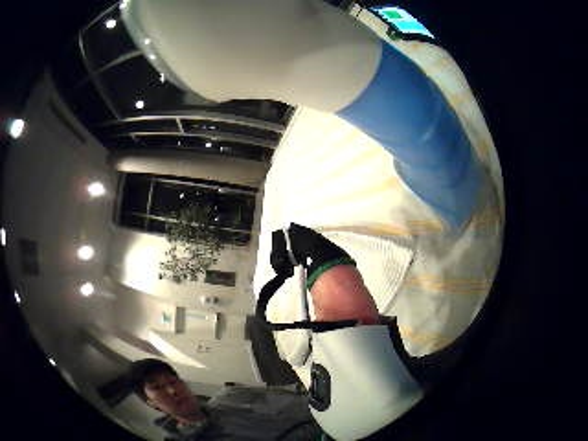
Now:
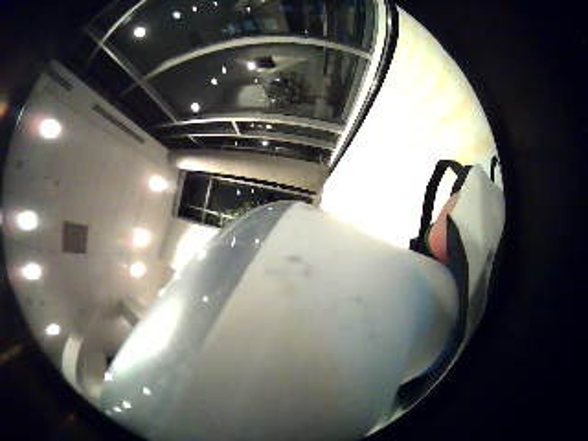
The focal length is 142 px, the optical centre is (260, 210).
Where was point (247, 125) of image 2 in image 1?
[191, 124]
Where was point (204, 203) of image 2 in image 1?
[147, 208]
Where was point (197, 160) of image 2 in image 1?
[138, 161]
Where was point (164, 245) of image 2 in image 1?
[109, 259]
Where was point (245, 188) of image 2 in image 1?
[187, 189]
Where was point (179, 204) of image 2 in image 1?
[120, 212]
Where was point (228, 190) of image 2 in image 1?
[170, 192]
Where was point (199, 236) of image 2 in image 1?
[144, 245]
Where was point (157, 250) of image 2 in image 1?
[102, 266]
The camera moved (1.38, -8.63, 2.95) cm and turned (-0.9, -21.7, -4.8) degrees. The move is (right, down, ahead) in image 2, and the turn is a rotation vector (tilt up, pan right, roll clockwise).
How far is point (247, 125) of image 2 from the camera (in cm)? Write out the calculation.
Match in image 1: (191, 124)
Lens distortion: too large to triangulate
Depth by eye: about 229.7 cm
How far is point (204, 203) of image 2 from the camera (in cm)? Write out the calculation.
Match in image 1: (147, 208)
Lens distortion: too large to triangulate
Depth by eye: about 378.4 cm
